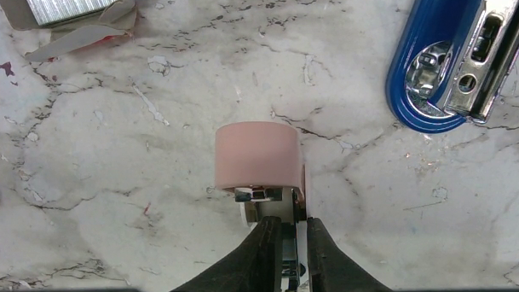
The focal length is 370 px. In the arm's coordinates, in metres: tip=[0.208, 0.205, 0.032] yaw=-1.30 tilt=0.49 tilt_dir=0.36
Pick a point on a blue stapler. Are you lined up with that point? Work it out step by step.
Blue stapler: at (468, 23)
Going straight down, the gripper lands at: (293, 224)
Offset right in the picture ~ 0.055 m
Offset up in the picture ~ 0.075 m
Picture right, in the arm's axes = (cos(yaw), sin(yaw)) = (cos(-1.30), sin(-1.30)) = (0.267, -0.964)
Picture up, in the arm's axes = (-sin(yaw), cos(yaw)) = (0.964, 0.267)
Move = offset right * picture right + offset up * picture up = 0.055 * (0.267, -0.964) + 0.075 * (0.964, 0.267) = (0.087, -0.033) m
Target = tip + move = (0.208, 0.205) + (0.087, -0.033) = (0.295, 0.172) m
Length of the move = sqrt(0.087**2 + (-0.033)**2) = 0.093 m
Lined up (within 0.02 m)? 0.093 >= 0.02, so no
